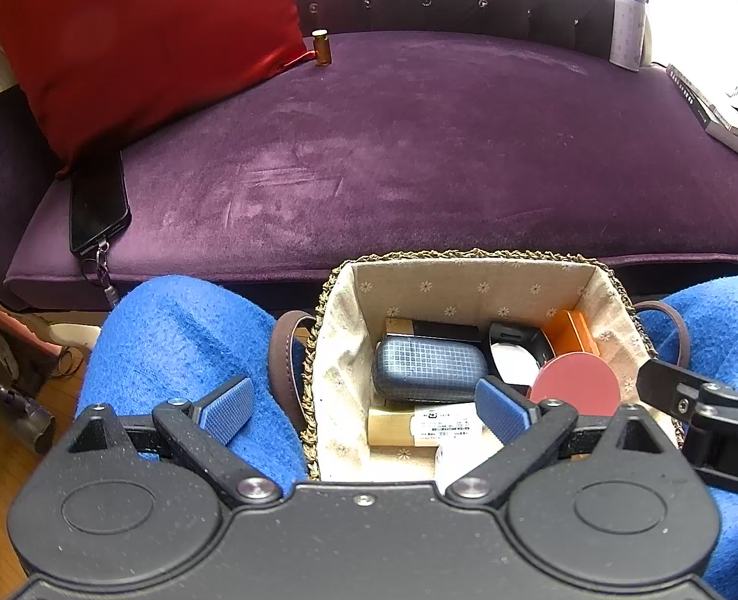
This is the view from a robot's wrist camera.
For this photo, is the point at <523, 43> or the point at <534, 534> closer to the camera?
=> point at <534, 534>
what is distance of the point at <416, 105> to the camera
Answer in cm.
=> 35.5
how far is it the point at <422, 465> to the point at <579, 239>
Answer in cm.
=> 22.2
